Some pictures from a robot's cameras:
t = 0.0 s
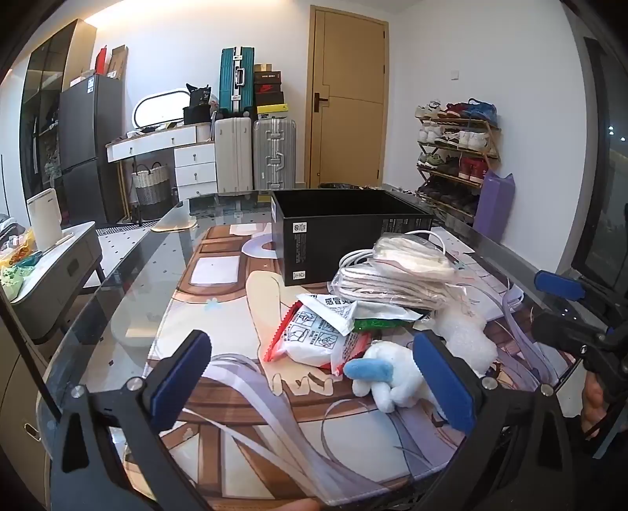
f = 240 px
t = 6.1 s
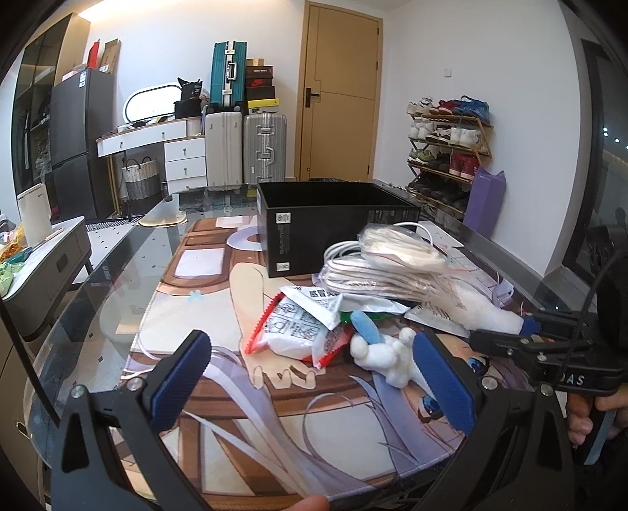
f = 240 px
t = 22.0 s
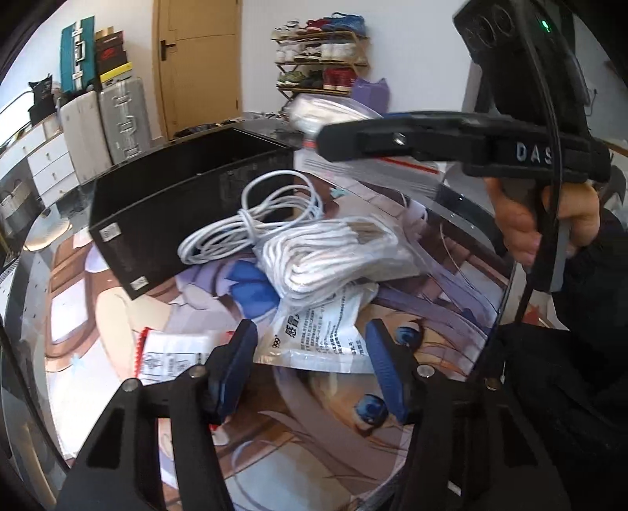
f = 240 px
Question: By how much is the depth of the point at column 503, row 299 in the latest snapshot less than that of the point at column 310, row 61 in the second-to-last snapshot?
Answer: 63.9 inches.

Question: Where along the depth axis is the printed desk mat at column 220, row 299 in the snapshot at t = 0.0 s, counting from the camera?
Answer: 8.9 inches.

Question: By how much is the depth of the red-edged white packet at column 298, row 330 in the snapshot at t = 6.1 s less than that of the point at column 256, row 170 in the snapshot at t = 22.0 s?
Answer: 1.0 inches.

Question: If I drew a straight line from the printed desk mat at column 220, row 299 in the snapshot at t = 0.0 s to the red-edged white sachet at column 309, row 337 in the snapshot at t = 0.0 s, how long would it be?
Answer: 4.4 inches.

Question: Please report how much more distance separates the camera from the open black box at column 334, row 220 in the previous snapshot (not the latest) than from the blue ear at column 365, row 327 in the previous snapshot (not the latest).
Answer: 3.3 inches.

